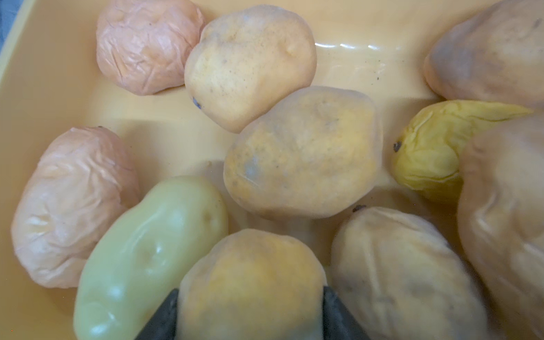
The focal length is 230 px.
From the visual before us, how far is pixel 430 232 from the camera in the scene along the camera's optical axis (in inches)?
4.74

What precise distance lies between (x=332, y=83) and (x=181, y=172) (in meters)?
0.14

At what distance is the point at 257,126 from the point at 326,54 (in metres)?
0.12

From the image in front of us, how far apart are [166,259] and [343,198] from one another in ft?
0.31

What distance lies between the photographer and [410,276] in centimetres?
10.8

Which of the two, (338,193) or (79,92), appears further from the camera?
(79,92)

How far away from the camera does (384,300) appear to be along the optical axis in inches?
4.17

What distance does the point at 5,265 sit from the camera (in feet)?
0.39

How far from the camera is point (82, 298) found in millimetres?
103

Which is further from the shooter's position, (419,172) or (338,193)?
(419,172)

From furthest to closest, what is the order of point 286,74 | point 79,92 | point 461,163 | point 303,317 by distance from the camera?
point 79,92 → point 286,74 → point 461,163 → point 303,317

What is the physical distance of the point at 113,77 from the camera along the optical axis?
15.5 cm

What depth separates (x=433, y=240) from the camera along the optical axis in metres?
0.12

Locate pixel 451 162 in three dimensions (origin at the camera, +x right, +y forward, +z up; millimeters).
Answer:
(98, 137, 4)

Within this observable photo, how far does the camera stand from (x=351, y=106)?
0.395ft

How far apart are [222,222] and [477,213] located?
11.6 cm

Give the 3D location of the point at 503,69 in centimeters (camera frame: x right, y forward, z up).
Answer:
(12.5, 13.8, 5.1)

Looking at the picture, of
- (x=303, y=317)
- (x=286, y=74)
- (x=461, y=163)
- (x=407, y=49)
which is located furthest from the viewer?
(x=407, y=49)

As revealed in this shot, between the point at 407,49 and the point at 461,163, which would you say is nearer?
the point at 461,163

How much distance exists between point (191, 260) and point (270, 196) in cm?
5.0

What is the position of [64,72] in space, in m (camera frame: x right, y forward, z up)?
(-0.149, 0.153, 0.065)

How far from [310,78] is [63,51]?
0.17 metres

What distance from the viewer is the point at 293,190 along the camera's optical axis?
117 mm
